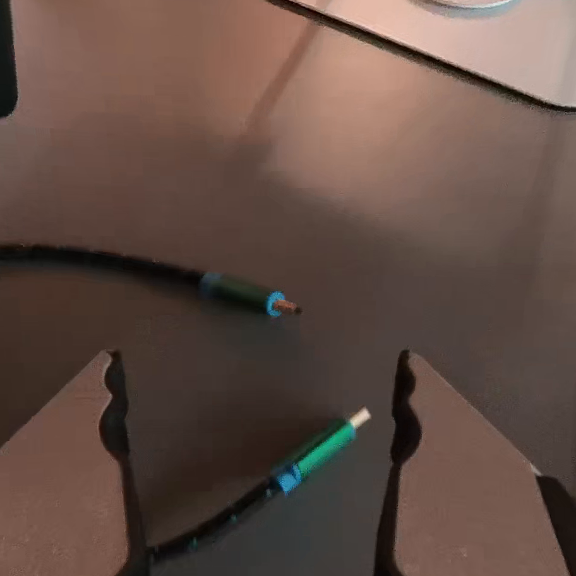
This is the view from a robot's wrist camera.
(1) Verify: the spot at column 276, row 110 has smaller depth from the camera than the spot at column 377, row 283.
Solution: No.
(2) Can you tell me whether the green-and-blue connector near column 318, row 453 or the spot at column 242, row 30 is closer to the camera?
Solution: green-and-blue connector near column 318, row 453
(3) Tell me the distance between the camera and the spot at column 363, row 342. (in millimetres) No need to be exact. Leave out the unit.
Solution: 216
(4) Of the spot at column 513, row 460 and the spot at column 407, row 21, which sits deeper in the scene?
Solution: spot at column 407, row 21
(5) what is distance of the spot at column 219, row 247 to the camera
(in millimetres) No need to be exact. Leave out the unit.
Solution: 239
